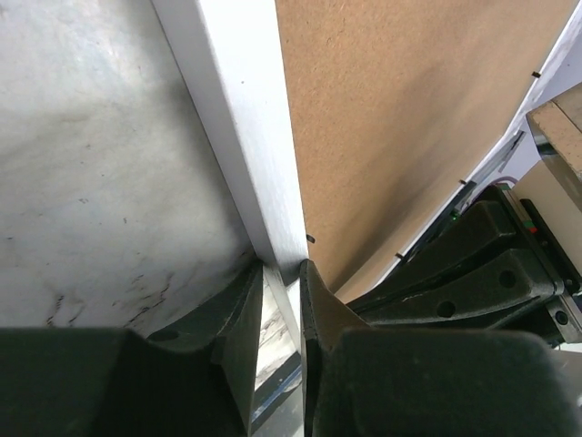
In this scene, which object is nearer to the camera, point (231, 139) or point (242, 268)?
point (231, 139)

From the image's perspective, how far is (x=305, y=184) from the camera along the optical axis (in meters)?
0.132

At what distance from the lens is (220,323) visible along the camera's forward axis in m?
0.082

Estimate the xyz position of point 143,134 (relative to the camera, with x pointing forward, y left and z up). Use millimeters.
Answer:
(72, 31, 18)

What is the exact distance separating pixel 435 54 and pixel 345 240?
10.6cm

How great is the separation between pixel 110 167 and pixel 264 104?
34mm

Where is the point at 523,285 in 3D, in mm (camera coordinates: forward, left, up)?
(152, -99, -27)

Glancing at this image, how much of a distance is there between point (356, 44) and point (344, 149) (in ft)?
0.143

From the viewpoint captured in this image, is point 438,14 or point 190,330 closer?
point 190,330

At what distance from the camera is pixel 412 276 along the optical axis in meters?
0.196

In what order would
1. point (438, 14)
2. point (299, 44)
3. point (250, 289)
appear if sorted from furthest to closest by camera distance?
point (438, 14) → point (250, 289) → point (299, 44)

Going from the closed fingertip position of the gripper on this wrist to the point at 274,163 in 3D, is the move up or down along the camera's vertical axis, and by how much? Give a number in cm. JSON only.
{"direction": "up", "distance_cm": 3.4}

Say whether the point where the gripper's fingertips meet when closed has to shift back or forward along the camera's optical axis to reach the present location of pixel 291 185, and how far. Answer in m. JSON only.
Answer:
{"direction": "back", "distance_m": 0.044}

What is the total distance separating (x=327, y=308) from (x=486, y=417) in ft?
0.210

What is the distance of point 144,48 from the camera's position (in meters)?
0.062

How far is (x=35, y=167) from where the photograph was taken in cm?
6.1

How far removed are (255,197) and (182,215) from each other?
0.020m

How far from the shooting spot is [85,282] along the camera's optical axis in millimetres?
85

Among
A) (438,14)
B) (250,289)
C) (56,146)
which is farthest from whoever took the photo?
(438,14)

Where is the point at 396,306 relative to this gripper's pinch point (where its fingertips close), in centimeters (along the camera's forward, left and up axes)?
(4.6, -6.3, -2.7)

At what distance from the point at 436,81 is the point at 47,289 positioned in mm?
178

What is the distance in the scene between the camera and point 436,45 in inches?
5.84

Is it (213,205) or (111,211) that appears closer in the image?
(111,211)

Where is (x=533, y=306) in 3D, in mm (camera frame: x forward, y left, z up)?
(162, -110, -38)

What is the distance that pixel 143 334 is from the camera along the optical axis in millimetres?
117

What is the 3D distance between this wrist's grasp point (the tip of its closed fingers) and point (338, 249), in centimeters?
7.0

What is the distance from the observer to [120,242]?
0.086 meters
